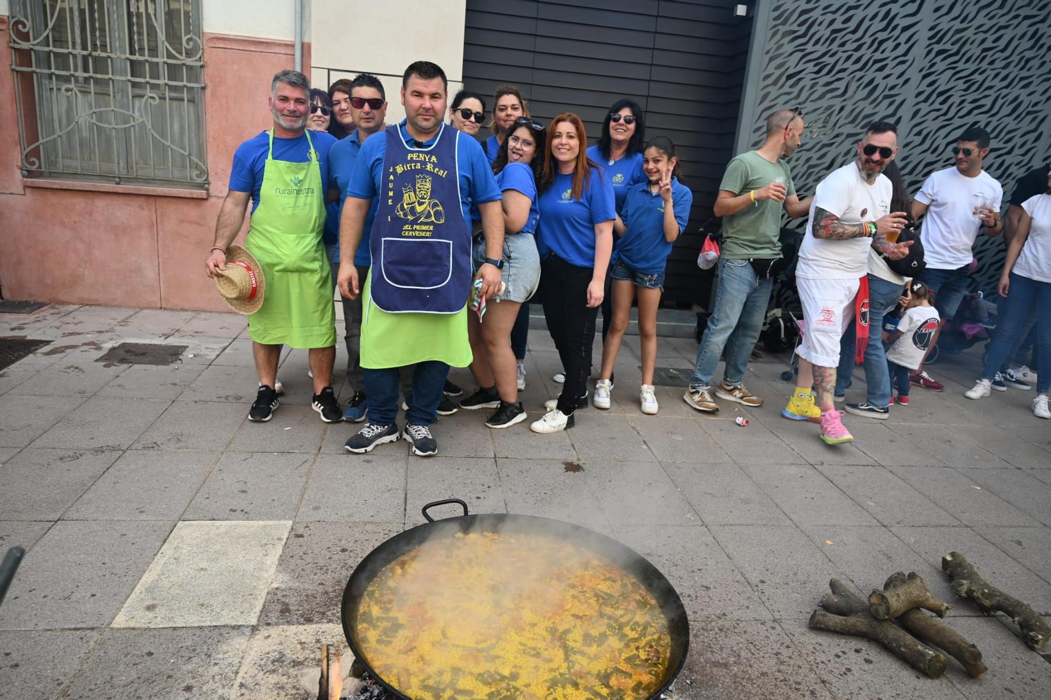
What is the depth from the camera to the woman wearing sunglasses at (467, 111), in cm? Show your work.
Opposite edges: (477, 94), (460, 131)
True span across the view ≈ 27.0 cm
Span in the image = √((477 − 460)² + (131 − 94)²) = 41 px
Focal length ≈ 660 px
Depth = focal length × true span / span in the image = 660 × 27.0 / 41 = 434.6 cm
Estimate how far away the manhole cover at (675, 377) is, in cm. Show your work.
Opposite edges: (654, 375), (690, 378)
True span across the view ≈ 32.7 cm
Span in the image = √((690 − 654)² + (378 − 375)²) = 36 px
Depth = focal length × true span / span in the image = 660 × 32.7 / 36 = 599.5 cm
